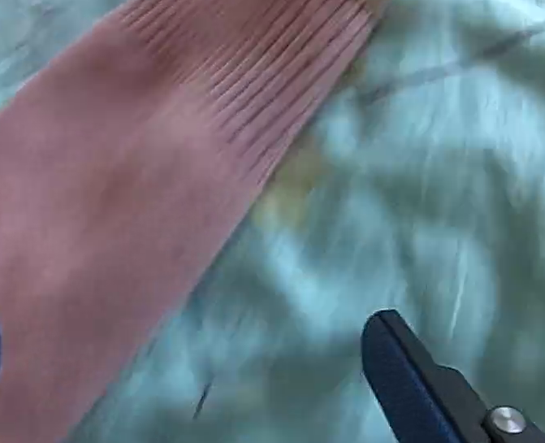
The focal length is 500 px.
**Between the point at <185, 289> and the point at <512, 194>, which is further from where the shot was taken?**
point at <185, 289>

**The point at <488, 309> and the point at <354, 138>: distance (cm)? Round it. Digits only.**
6

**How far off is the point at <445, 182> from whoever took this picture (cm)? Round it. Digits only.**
12

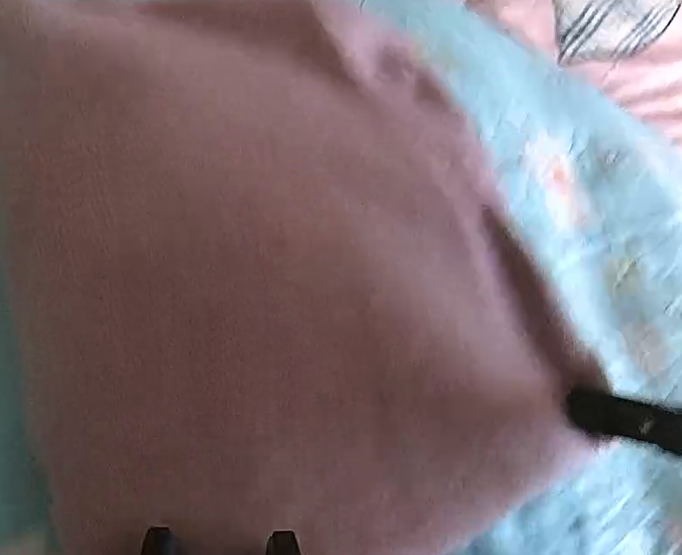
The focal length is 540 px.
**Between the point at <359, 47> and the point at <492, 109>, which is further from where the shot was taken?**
point at <492, 109>

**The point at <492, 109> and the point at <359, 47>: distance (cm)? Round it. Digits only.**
18

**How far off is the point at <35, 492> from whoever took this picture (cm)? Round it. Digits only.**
13

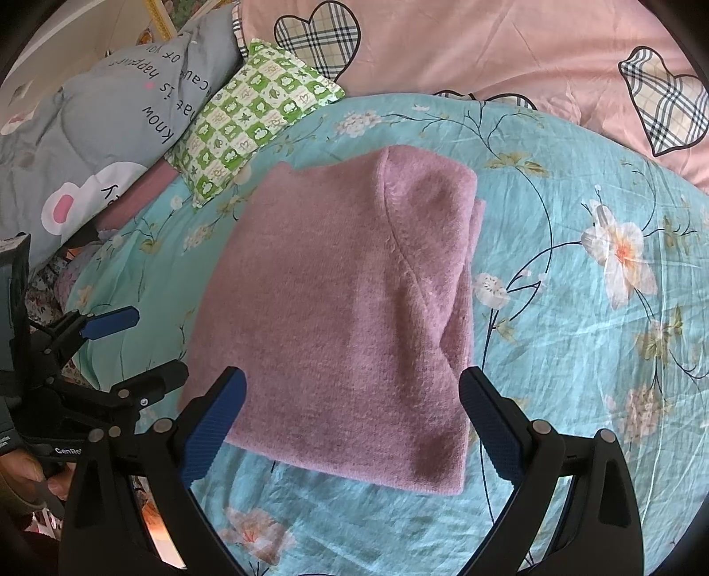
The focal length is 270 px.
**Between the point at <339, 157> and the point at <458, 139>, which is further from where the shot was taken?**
point at <339, 157>

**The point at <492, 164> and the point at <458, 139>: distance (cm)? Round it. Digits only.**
6

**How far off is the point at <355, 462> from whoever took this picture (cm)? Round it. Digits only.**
13

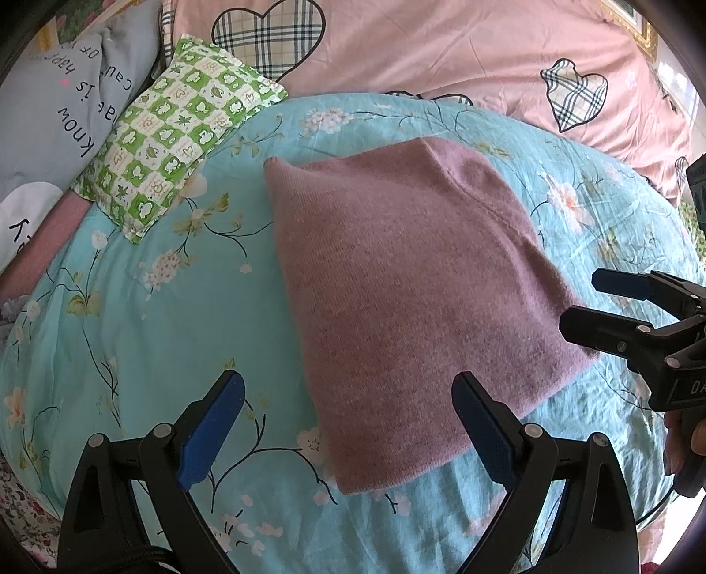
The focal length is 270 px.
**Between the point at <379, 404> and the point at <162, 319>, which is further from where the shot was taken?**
point at <162, 319>

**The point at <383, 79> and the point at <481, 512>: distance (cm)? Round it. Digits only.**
58

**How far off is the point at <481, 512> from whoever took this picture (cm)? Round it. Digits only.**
13

